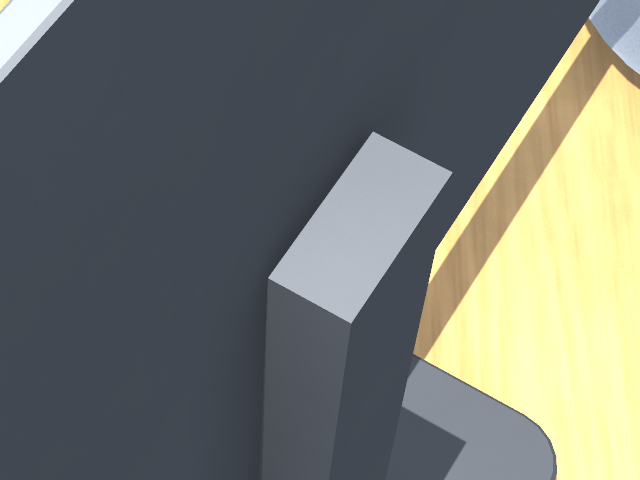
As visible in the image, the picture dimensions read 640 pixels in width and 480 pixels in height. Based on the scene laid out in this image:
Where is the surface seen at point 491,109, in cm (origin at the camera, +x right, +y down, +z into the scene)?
(6.4, -4.8, 59.8)

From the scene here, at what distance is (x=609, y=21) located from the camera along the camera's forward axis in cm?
80.4

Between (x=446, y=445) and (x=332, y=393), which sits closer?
(x=332, y=393)

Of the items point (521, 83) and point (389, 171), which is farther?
point (521, 83)

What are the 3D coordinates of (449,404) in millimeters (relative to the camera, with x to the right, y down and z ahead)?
(56, 71, 701)

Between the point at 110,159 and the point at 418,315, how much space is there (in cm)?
23.0

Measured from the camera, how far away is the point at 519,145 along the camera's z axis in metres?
0.786

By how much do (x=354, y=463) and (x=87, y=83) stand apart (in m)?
0.290

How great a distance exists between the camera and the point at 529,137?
2.589 feet

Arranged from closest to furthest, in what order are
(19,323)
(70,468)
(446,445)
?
(19,323), (70,468), (446,445)

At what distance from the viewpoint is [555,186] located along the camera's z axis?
2.542 feet

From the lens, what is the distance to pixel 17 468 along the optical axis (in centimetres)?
32.1

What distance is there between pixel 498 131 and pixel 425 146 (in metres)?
0.117

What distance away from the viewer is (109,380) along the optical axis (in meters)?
0.346

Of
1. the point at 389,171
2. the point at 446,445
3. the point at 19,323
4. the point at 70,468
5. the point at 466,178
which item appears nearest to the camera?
the point at 19,323

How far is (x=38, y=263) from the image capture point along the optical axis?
28.0cm

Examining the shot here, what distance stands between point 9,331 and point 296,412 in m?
0.200

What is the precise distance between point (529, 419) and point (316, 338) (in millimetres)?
290

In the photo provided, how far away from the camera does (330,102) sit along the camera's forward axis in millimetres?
397

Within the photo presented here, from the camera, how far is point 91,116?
27.0cm

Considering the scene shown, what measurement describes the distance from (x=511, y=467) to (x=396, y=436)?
5.1cm

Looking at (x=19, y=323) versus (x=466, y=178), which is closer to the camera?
(x=19, y=323)

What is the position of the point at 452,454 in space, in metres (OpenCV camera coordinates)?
(0.057, 0.092, 0.689)
